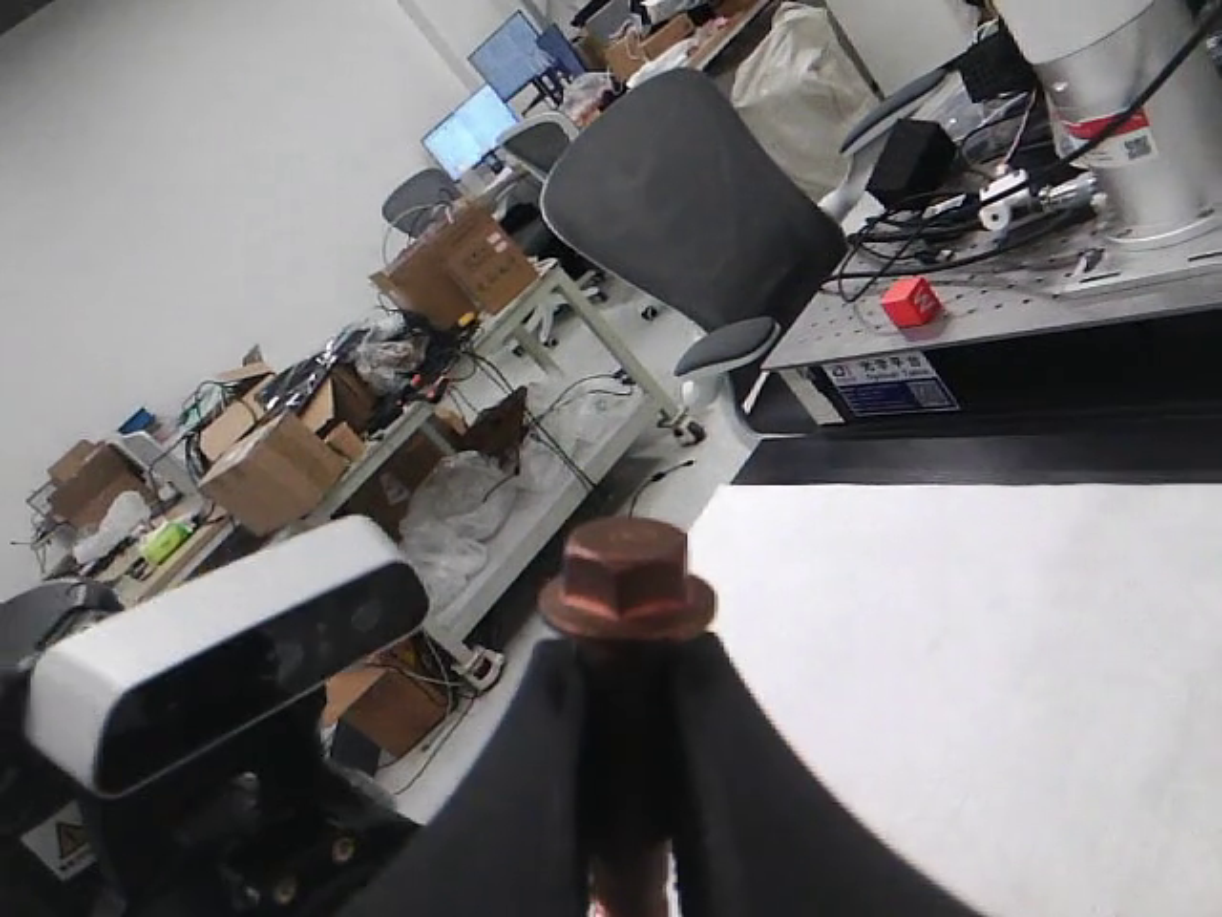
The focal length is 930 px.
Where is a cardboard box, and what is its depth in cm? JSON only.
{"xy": [281, 469], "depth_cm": 212.6}
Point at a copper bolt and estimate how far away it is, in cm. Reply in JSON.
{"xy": [625, 587], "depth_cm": 9.8}
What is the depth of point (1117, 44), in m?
0.601
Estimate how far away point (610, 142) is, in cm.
165.1
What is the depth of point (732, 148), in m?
1.780
